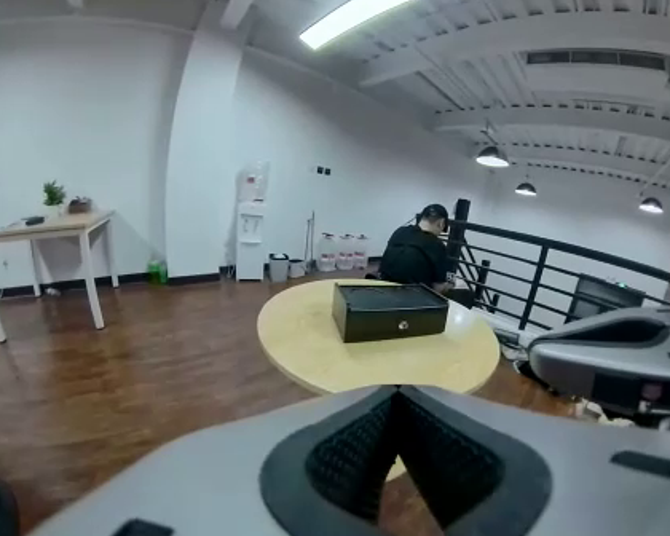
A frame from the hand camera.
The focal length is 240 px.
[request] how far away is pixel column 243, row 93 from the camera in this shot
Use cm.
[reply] That's 236.4cm.
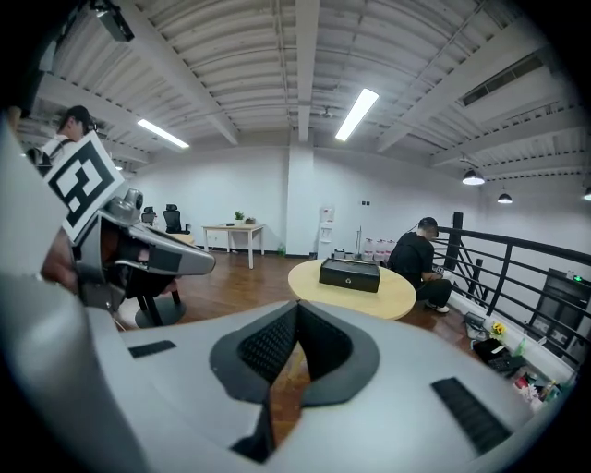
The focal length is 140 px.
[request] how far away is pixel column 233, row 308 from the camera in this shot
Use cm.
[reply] That's 133.5cm.
